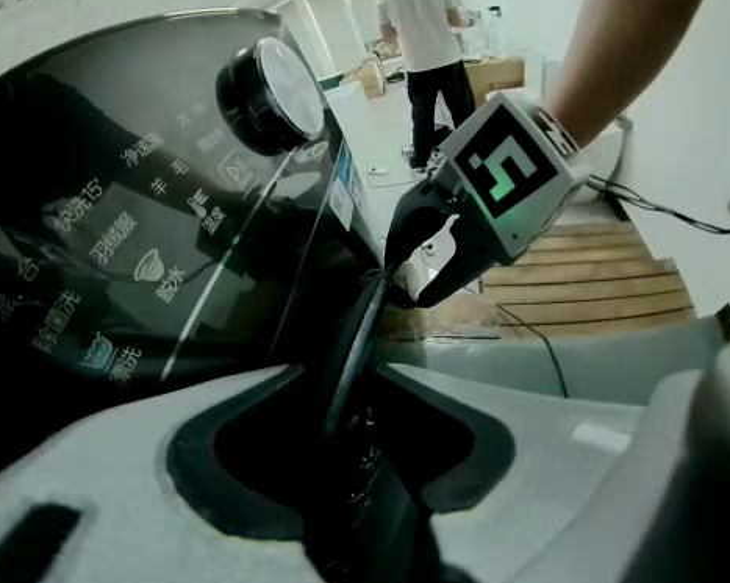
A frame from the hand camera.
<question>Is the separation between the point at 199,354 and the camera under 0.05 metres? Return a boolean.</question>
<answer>False</answer>
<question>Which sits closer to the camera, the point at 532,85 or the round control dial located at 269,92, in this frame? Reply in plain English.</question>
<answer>The round control dial located at 269,92 is nearer the lens.</answer>
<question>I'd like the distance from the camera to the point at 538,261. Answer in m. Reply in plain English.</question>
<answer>Roughly 0.980 metres.</answer>
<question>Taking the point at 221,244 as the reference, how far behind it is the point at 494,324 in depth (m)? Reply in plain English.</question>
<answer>Around 0.716 metres deeper.</answer>
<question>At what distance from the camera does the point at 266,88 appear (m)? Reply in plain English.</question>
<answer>I'd estimate 0.081 metres.</answer>
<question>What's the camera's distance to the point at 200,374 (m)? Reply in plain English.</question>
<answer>Looks like 0.085 metres.</answer>
